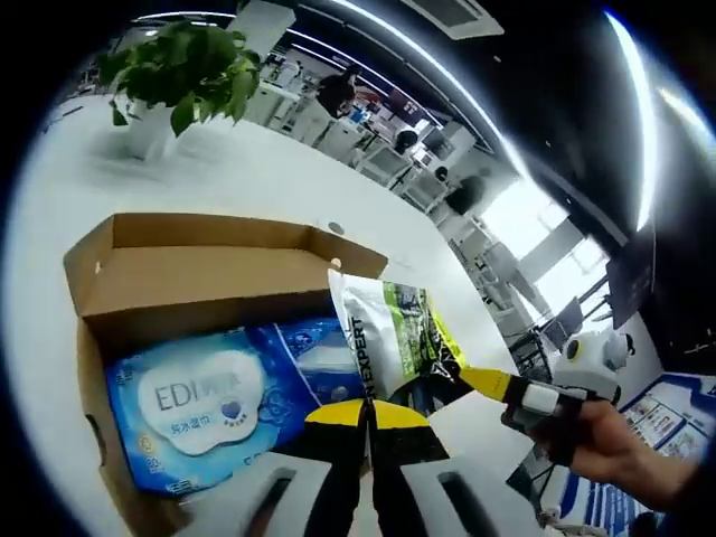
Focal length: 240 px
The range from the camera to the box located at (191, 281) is 15.1 cm.
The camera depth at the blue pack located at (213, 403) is 13.4 cm.
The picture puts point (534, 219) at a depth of 372.7 cm.
